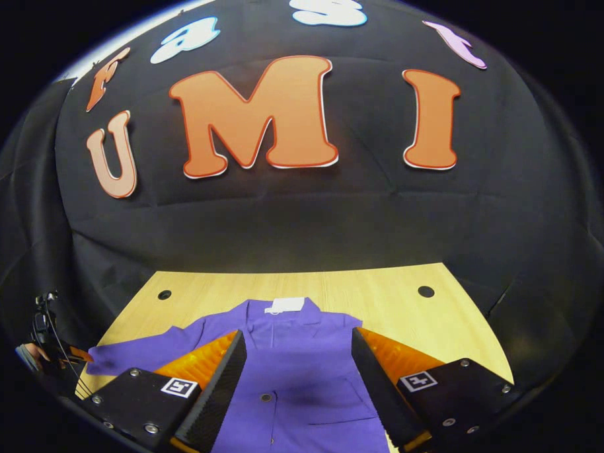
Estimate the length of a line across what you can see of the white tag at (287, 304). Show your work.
Real size ≈ 9.1 cm
Endpoints: (269, 306), (304, 303)
Size in the image = √((304 − 269)² + (306 − 303)²) = 35 px
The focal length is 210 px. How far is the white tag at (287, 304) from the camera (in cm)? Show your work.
Depth = focal length × real size / size in the image = 210 × 9.1 / 35 = 54.6 cm
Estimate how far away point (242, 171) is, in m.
0.44
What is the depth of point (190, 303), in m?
0.57
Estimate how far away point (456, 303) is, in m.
0.46
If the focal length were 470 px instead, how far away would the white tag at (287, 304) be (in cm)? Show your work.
Depth = focal length × real size / size in the image = 470 × 9.1 / 35 = 122.2 cm
